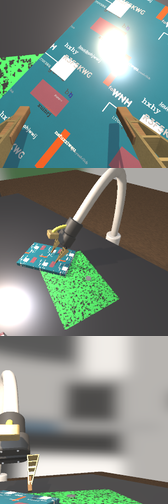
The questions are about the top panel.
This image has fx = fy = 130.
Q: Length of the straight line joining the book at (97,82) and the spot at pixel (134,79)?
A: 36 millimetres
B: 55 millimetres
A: A
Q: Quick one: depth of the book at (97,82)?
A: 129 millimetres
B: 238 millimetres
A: A
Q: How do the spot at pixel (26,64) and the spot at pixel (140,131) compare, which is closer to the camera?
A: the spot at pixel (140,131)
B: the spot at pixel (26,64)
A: A
